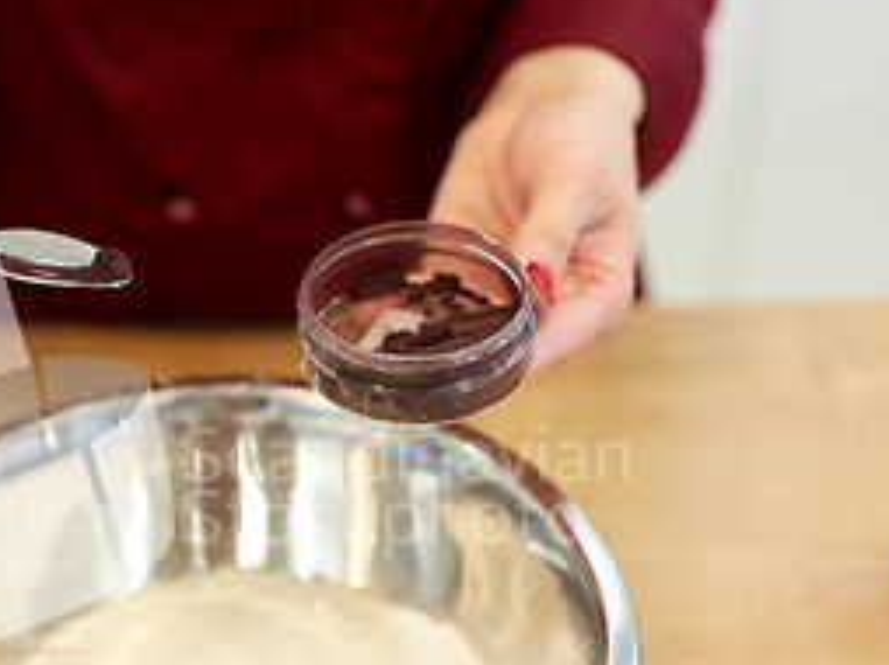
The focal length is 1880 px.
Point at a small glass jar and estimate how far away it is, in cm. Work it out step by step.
Location: (414, 372)
Opposite edges: (299, 327), (533, 323)
Span in pixels = sqrt((533 - 299)**2 + (327 - 323)**2) = 234 px
Physical span ~ 6.5 cm
Depth = focal length * physical span / span in pixels = 1880 * 6.5 / 234 = 52.2 cm
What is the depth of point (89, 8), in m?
0.66
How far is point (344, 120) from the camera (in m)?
0.67
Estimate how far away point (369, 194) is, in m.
0.69
